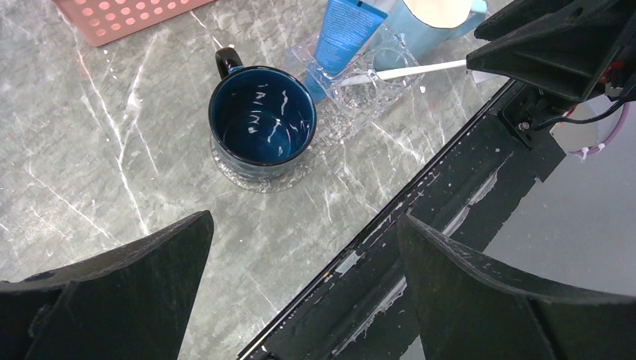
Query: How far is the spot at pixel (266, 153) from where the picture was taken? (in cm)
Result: 34.5
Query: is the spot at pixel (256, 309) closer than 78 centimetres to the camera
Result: yes
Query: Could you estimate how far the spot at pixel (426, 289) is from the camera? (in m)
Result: 0.111
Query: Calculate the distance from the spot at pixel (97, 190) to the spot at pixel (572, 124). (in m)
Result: 0.619
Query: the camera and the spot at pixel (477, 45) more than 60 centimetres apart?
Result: no
